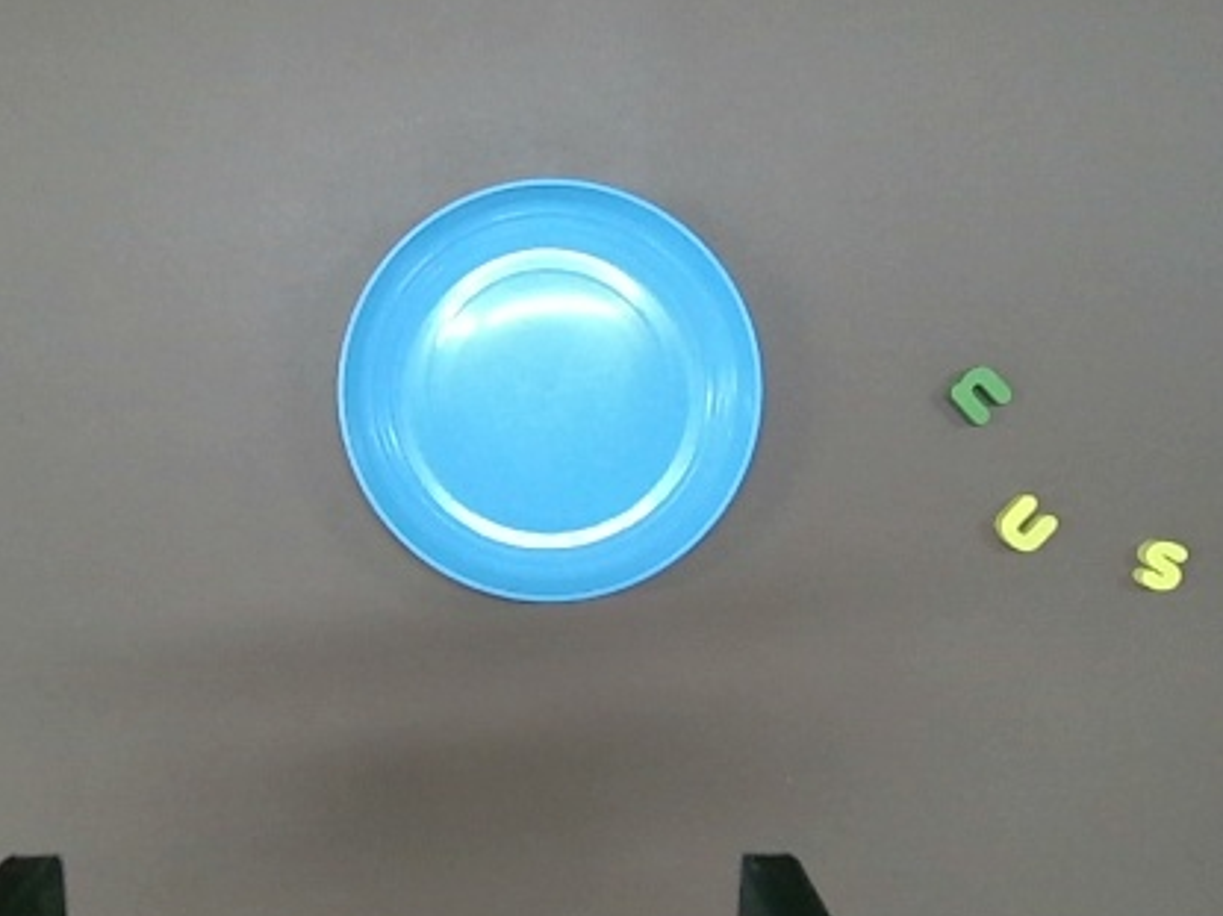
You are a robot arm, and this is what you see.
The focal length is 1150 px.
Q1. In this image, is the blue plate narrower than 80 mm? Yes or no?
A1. No

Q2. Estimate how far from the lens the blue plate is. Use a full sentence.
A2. As far as I can tell, the blue plate is 551 mm from the camera.

